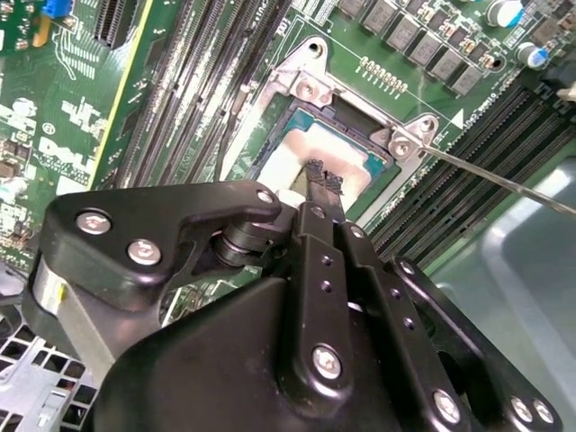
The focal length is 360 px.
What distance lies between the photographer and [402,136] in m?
0.147

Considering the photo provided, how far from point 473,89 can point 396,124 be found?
1.28 inches

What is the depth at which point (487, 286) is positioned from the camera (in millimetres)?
165

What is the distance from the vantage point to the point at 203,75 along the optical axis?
0.138 meters

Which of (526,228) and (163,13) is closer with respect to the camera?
(163,13)

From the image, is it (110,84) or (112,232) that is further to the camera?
(110,84)

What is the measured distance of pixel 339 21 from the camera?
12.7 cm

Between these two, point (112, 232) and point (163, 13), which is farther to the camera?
point (163, 13)

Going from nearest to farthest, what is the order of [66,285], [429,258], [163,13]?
1. [66,285]
2. [163,13]
3. [429,258]

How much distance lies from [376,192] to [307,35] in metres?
0.075

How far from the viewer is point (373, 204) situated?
0.170 metres

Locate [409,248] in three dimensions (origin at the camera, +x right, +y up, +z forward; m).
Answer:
(0.064, -0.018, 0.184)

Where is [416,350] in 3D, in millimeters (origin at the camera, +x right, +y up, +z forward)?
(28, -29, 75)

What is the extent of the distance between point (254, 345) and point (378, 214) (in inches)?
4.79

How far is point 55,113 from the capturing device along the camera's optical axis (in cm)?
15.1

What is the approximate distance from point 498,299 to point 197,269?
13.3 centimetres

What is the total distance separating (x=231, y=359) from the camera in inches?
2.43

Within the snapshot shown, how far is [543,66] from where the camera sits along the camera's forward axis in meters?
0.128

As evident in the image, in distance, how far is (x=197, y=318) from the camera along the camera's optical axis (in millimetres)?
67

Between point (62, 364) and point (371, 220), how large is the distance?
0.746ft

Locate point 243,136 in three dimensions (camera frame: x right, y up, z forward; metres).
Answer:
(-0.018, 0.033, 0.153)

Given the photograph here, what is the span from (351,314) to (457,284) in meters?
0.115

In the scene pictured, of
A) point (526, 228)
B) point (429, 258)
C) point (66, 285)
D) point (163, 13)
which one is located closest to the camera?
point (66, 285)
